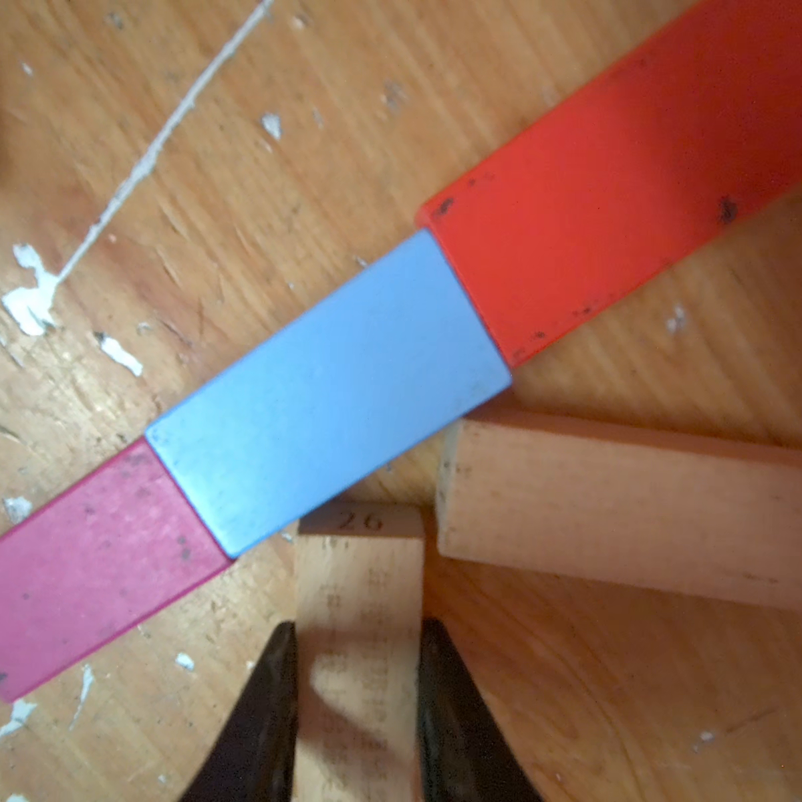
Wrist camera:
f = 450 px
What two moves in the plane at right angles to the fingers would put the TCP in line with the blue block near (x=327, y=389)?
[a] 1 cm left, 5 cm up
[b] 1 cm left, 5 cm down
[a]
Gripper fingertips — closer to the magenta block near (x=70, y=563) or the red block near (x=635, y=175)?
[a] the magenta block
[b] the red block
[a]
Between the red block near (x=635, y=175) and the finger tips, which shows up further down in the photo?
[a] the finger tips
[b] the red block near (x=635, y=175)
[a]
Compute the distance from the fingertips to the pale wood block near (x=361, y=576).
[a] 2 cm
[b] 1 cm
[a]
